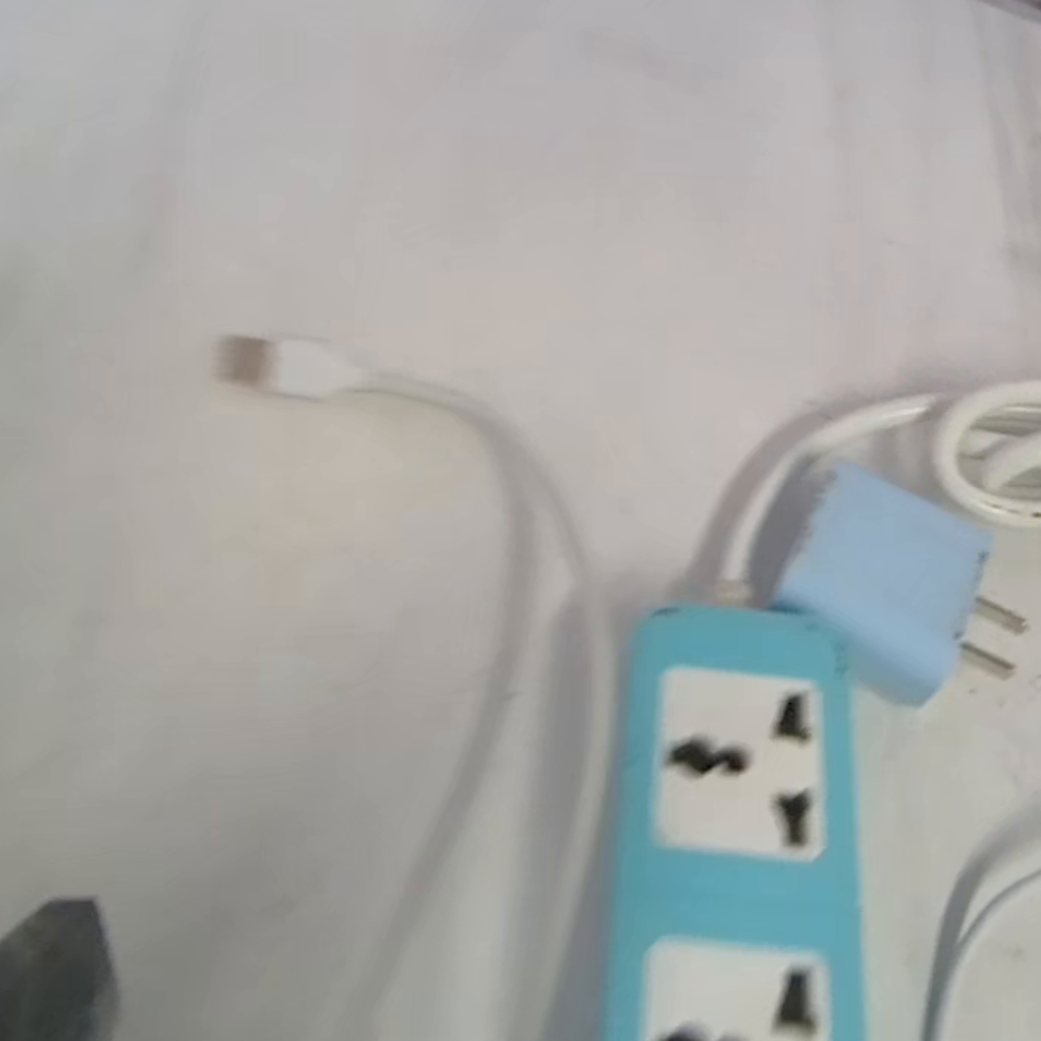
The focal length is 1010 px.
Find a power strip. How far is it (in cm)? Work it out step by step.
Position in the image: (737, 899)
Edges: (607, 954), (863, 954)
Size in the image = 863 − 607 = 256 px
Real size ≈ 5.2 cm
Depth = focal length × real size ÷ size in the image = 1010 × 5.2 ÷ 256 = 20.5 cm
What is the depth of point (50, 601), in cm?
25.7
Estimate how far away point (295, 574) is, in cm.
26.6
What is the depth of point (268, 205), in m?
0.33
